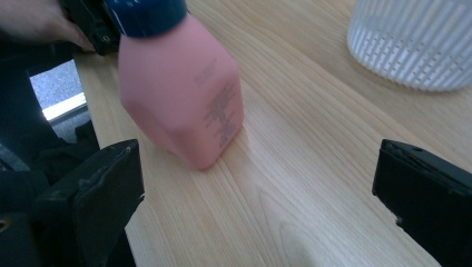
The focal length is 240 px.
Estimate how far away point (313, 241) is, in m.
0.160
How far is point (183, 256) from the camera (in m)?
0.164
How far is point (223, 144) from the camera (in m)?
0.192
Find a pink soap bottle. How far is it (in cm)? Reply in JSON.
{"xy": [179, 70], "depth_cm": 13.0}
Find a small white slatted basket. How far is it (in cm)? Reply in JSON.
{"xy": [410, 35], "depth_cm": 18.8}
